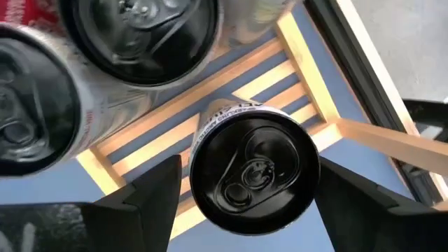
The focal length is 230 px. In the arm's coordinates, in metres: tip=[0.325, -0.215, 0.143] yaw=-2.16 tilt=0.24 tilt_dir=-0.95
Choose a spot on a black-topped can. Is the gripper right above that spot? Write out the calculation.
Black-topped can: pixel (253, 171)
Where the gripper would land: (248, 166)
Offset right in the image ~ -0.001 m
Offset up in the image ~ 0.004 m
Image right, in the arm's axes = (cos(yaw), sin(yaw)) = (cos(-2.16), sin(-2.16)) = (-0.556, -0.831)
Image up, in the arm's axes = (-sin(yaw), cos(yaw)) = (0.831, -0.556)
Move = offset right * image right + offset up * image up = -0.001 * (-0.556, -0.831) + 0.004 * (0.831, -0.556) = (0.004, -0.001) m
Goal = tip + move = (0.325, -0.215) + (0.004, -0.001) = (0.329, -0.216) m
Distance to move = sqrt(0.004**2 + (-0.001)**2) = 0.004 m
Lined up (within 0.02 m)? 0.004 < 0.02, so yes
